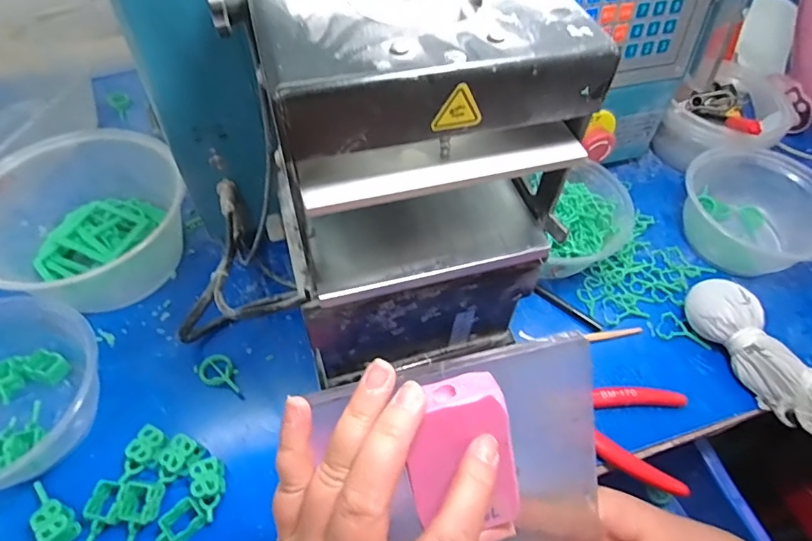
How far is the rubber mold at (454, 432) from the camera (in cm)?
21.5
